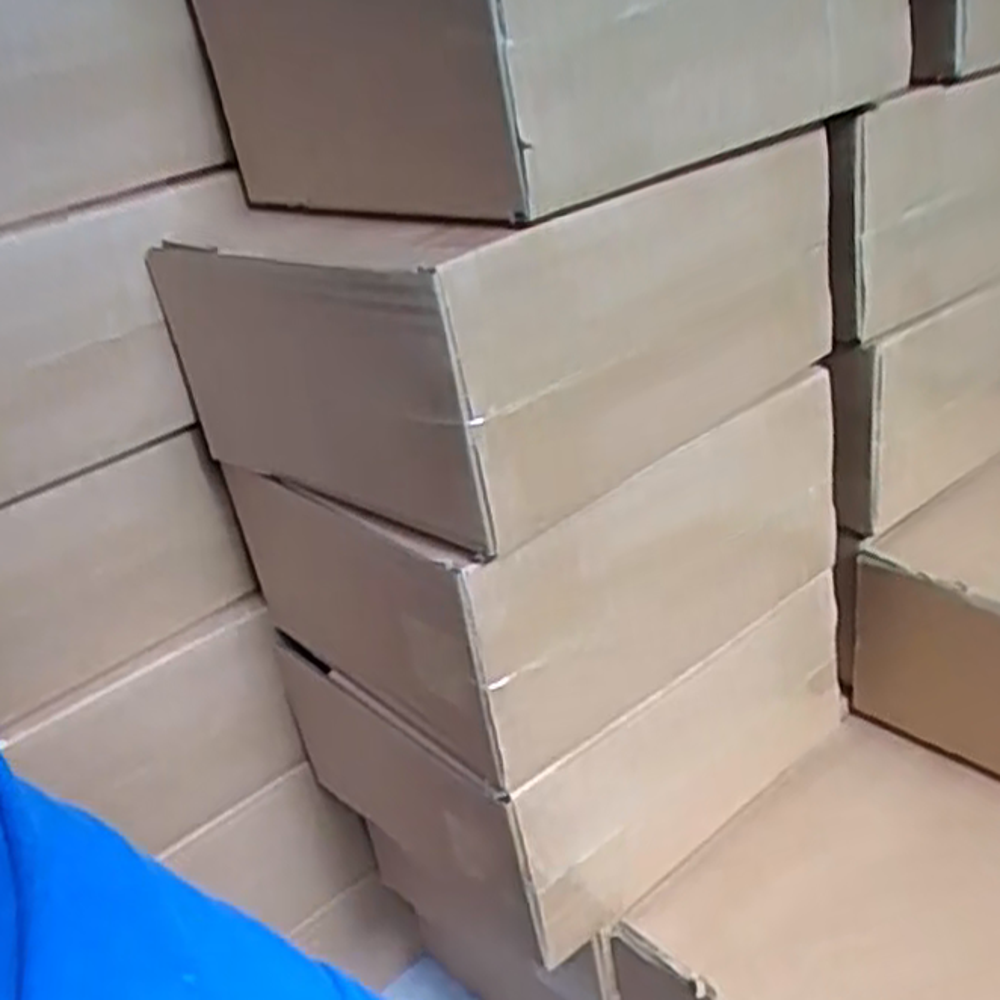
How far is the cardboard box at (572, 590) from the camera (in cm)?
60.0
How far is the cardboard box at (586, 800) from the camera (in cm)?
64.9
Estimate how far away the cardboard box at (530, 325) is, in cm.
53.7
